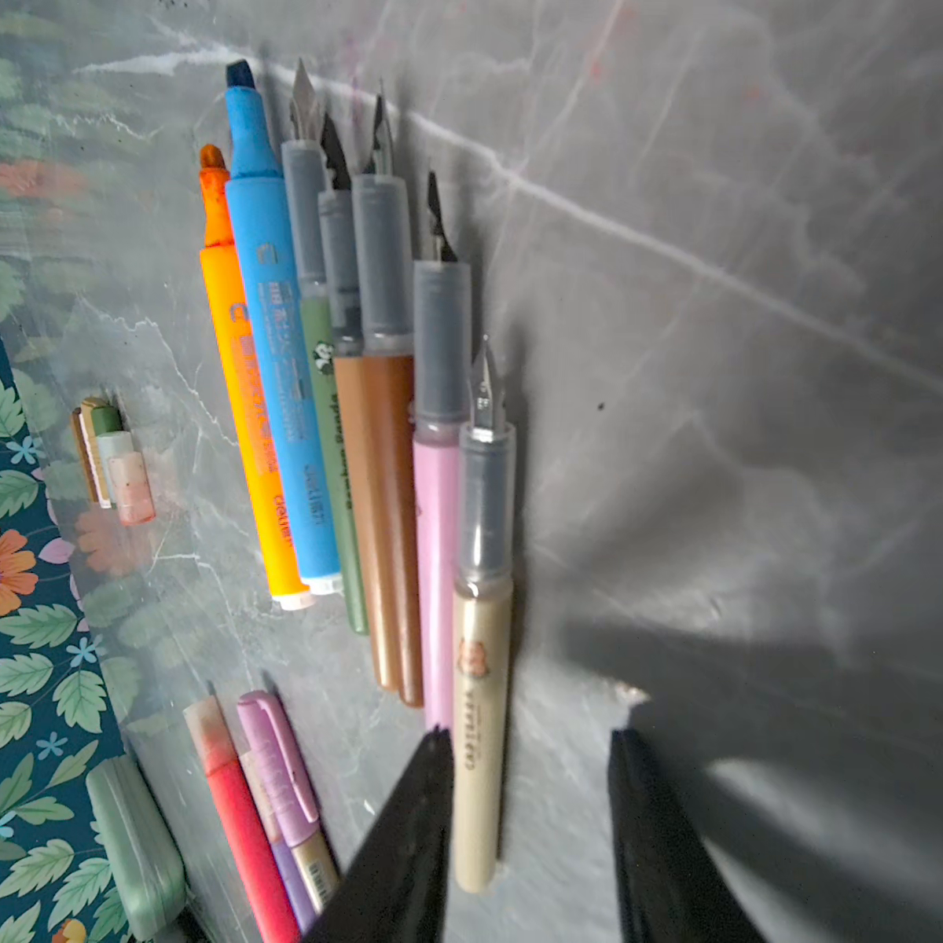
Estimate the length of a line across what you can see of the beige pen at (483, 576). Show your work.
Real size ≈ 12.1 cm
Edge pixels: (474, 892), (491, 349)
Apparent size = √((491 - 474)² + (892 - 349)²) = 543 px
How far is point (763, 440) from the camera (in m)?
0.070
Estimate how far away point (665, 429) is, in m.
0.079
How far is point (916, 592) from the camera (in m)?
0.062
